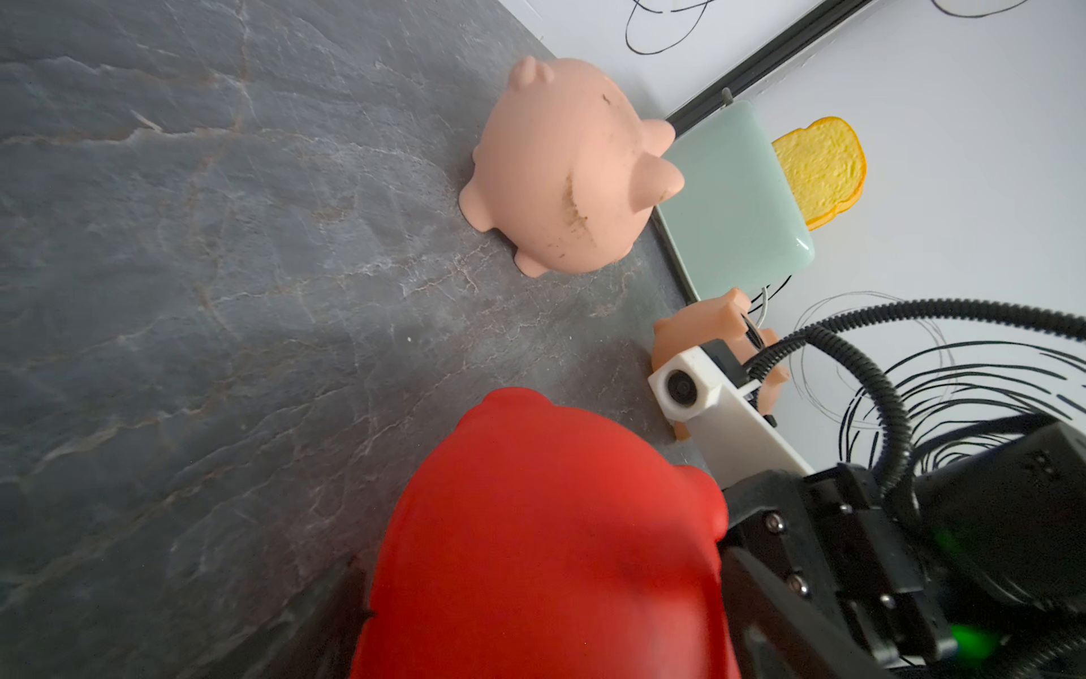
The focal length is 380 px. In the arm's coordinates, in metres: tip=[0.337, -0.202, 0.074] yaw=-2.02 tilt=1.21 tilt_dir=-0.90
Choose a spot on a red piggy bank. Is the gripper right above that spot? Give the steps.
Red piggy bank: pixel (546, 546)
Spot straight below the gripper: (540, 558)
Error right in the picture ≈ -0.010 m
Error up in the picture ≈ 0.001 m
Picture right, in the arm's axes = (cos(yaw), sin(yaw)) = (cos(-2.02), sin(-2.02)) = (-0.434, -0.901)
Picture up, in the arm's axes = (-sin(yaw), cos(yaw)) = (0.901, -0.434)
Move = error right * picture right + error up * picture up = -0.010 * (-0.434, -0.901) + 0.001 * (0.901, -0.434) = (0.005, 0.009) m
Goal = tip + move = (0.337, -0.202) + (0.005, 0.009) = (0.342, -0.193) m
Length of the move = sqrt(0.005^2 + 0.009^2) = 0.010 m
Lined up (within 0.02 m)? 0.010 < 0.02, so yes
